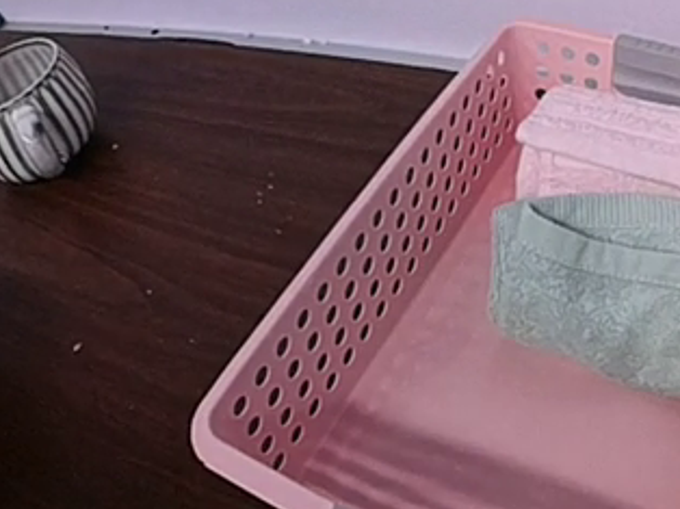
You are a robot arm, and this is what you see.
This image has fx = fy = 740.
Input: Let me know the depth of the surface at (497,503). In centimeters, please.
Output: 29.6 cm
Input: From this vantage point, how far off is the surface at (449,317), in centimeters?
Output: 36.4 cm
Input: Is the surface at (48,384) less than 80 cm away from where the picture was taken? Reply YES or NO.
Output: YES
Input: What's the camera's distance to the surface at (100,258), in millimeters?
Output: 447 mm
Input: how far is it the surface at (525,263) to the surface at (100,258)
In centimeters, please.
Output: 27.0 cm
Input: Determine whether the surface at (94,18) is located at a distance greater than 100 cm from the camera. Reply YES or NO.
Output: NO
